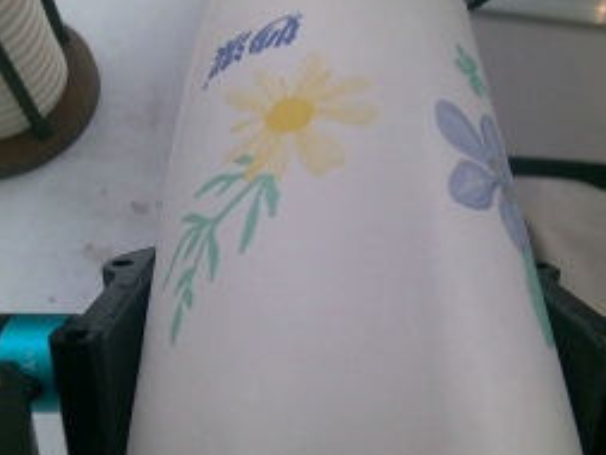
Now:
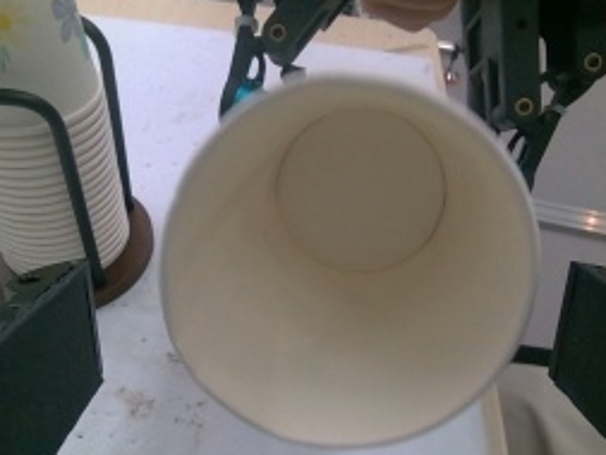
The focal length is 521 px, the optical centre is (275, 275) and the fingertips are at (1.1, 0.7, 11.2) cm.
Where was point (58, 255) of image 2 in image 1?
out of view
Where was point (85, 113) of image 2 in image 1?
out of view
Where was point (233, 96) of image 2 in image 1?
out of view
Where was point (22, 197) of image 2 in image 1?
out of view
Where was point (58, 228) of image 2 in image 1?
out of view
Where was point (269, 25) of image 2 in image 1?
out of view
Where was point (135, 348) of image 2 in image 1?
[96, 201]
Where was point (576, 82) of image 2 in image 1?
out of view
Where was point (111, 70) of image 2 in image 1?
out of view
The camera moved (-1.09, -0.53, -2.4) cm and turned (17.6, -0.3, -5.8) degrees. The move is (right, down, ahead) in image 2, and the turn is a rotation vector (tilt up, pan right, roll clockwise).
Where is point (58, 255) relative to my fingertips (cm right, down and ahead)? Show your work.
Match in image 1: out of view, so can't triangulate
Depth by eye: about 27.2 cm
Right of the camera = (x - centre x) * depth / focal length = (58 - 275) * 27.2 / 521 = -11.3 cm
Down from the camera = (y - centre y) * depth / focal length = (255 - 275) * 27.2 / 521 = -1.0 cm
Offset = (right, down, depth) - fingertips = (-11.3, -1.0, 27.2) - (1.1, 0.7, 11.2) = (-12.4, -1.7, 16.0) cm
Between the fingers? no
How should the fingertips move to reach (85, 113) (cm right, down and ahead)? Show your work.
Match in image 1: out of view, so can't triangulate
Depth by eye: about 23.2 cm
Right of the camera = (x - centre x) * depth / focal length = (85 - 275) * 23.2 / 521 = -8.5 cm
Down from the camera = (y - centre y) * depth / focal length = (113 - 275) * 23.2 / 521 = -7.2 cm
Offset = (right, down, depth) - fingertips = (-8.5, -7.2, 23.2) - (1.1, 0.7, 11.2) = (-9.6, -7.9, 12.0) cm
Between the fingers? no
